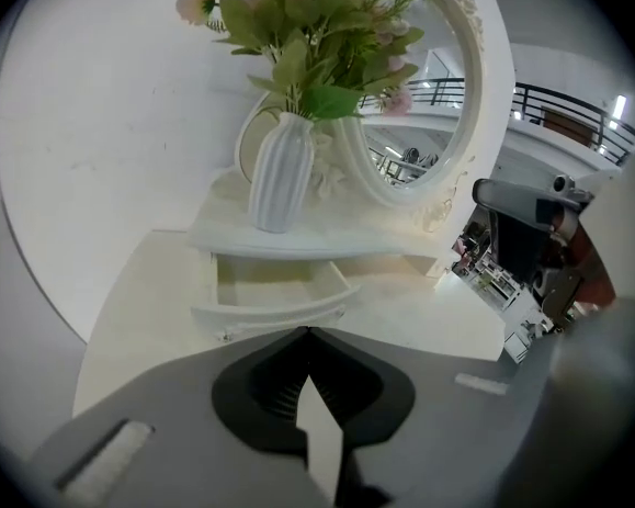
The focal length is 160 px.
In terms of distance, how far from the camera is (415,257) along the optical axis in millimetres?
486

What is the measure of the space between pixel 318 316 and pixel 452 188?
58.8 cm

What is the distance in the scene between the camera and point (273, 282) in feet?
0.78

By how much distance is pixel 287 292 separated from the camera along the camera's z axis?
0.23 metres

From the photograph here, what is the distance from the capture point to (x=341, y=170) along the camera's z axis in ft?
0.91

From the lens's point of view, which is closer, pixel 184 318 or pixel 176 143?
pixel 184 318

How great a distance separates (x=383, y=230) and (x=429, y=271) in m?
0.22

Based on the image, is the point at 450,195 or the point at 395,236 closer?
the point at 395,236

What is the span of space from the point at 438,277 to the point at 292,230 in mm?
527

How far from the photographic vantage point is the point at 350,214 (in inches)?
13.45

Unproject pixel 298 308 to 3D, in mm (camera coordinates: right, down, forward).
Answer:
(-16, 49, 142)

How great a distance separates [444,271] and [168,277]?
70.7 cm

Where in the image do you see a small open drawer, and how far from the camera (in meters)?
(272,297), 0.216 meters

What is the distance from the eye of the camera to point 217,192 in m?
0.21

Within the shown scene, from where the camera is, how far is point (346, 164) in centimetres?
26.5

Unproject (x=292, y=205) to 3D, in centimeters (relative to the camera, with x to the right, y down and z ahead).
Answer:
(-2.7, -5.2, 17.2)

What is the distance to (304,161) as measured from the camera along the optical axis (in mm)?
151
